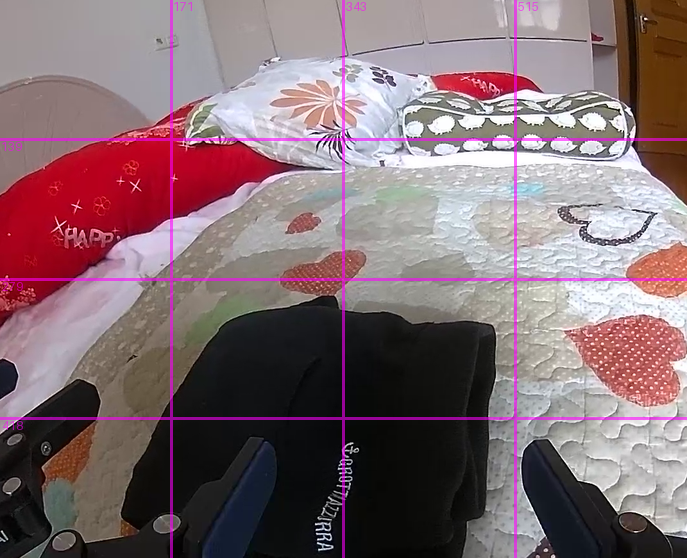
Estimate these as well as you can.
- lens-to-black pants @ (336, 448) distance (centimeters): 19.2
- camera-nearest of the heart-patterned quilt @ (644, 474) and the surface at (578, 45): heart-patterned quilt @ (644, 474)
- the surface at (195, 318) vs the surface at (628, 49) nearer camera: surface at (195, 318)
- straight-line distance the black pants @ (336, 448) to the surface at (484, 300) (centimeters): 18.3
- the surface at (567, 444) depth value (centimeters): 18.4
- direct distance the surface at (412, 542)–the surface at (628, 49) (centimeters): 290.1
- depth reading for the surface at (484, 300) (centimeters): 31.0
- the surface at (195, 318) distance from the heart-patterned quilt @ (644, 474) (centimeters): 42.2
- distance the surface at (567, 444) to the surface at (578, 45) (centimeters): 212.2
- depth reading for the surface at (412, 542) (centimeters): 13.9
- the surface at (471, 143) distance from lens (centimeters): 62.0
